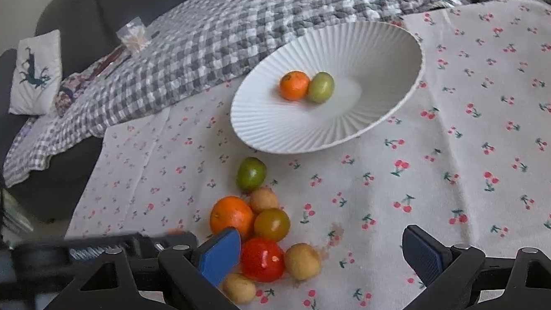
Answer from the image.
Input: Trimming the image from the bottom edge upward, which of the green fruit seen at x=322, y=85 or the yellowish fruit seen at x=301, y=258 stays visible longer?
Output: The green fruit
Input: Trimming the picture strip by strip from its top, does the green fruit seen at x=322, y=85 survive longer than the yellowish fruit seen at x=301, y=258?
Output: No
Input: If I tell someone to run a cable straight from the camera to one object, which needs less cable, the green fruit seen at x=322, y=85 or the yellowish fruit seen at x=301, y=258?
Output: The yellowish fruit
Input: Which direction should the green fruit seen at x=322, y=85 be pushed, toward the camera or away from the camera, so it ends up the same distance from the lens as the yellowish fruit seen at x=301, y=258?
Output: Toward the camera
